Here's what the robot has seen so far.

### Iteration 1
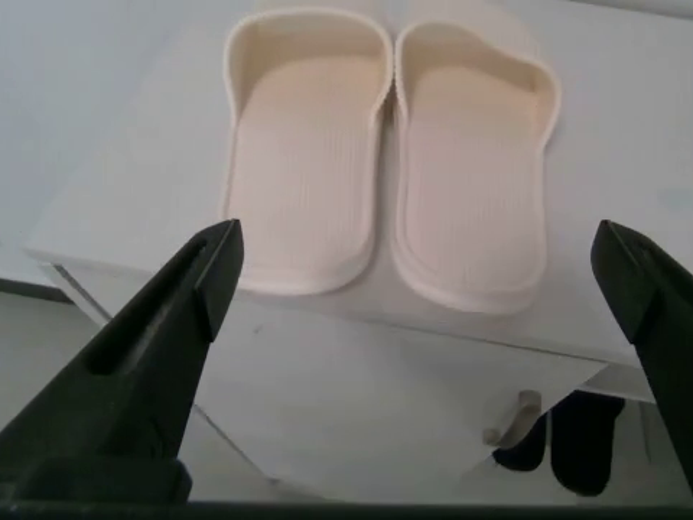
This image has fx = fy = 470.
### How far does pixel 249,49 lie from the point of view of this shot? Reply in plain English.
Pixel 249,49 lies at roughly 345 millimetres from the camera.

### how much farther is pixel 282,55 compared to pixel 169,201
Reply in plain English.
In this image, pixel 282,55 is behind pixel 169,201 by roughly 80 millimetres.

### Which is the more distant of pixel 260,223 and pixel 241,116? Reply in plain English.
For pixel 260,223 versus pixel 241,116, the deeper object is pixel 241,116.


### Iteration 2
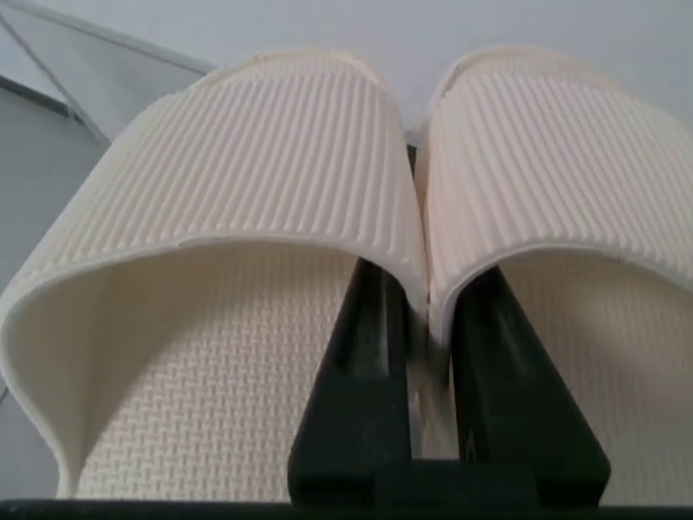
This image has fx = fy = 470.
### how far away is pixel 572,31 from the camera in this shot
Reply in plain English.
Pixel 572,31 has a depth from the camera of 331 millimetres.

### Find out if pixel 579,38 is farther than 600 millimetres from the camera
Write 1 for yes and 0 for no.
0

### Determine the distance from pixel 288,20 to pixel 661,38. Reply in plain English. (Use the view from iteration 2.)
The straight-line distance between pixel 288,20 and pixel 661,38 is 283 millimetres.


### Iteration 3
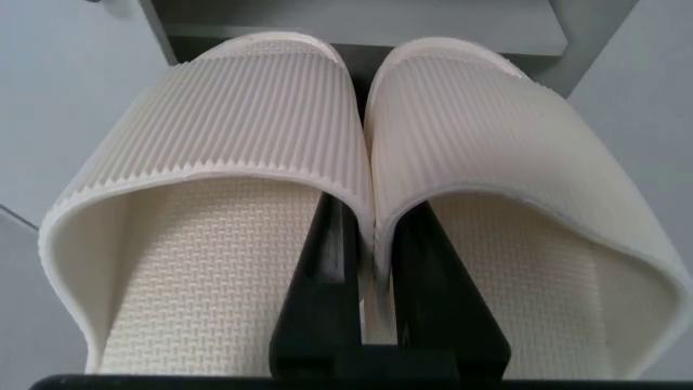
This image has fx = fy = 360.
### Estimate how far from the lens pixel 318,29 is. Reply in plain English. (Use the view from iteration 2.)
The distance from the camera to pixel 318,29 is 367 millimetres.

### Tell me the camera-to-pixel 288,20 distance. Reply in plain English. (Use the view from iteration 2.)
Pixel 288,20 appears at a camera distance of 374 millimetres.

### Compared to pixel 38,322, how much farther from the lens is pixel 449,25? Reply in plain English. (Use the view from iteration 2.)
The extra depth of pixel 449,25 over pixel 38,322 is 166 millimetres.

